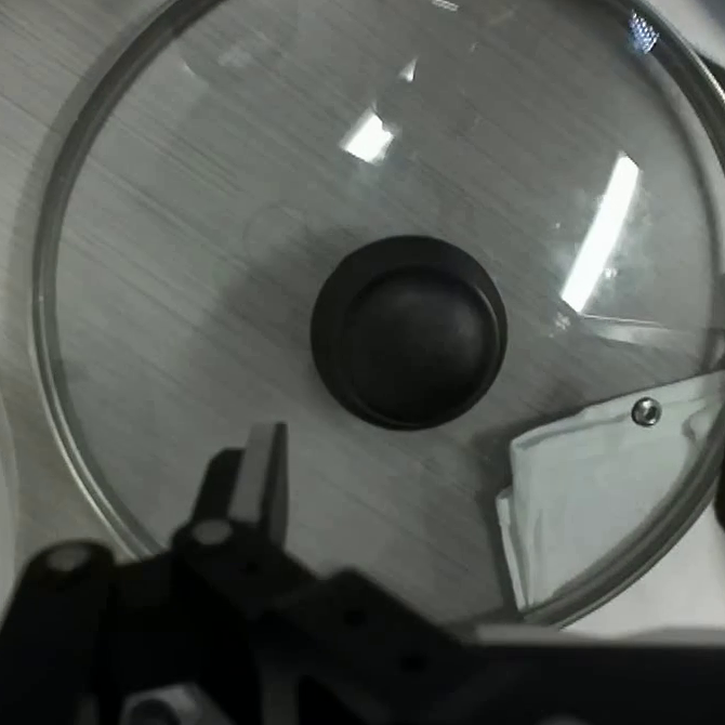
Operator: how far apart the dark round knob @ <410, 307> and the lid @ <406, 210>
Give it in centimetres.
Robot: ~6.2 centimetres.
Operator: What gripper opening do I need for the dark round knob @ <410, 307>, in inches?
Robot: ~2.1 inches.
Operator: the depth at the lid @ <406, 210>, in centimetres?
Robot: ~26.7 centimetres.
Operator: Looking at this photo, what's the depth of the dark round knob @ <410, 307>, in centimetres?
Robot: ~21.7 centimetres.
